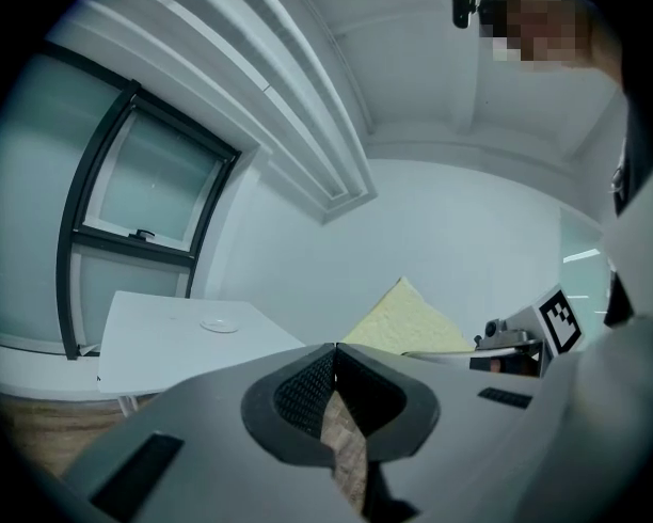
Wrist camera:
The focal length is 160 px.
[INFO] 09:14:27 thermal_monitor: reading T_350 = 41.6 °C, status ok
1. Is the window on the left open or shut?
It looks shut
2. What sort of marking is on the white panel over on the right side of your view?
A black-and-white square marker
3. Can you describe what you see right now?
I see a white room with a frosted window, a white table, a yellow cloth-like item and a dark gripper in front, with part of a person at the upper right.
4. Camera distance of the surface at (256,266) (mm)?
1184 millimetres
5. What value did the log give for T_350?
The log gave T_350 as 41.6 °C.
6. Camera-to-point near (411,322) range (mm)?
134 millimetres
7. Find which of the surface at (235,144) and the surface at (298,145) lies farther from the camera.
the surface at (298,145)
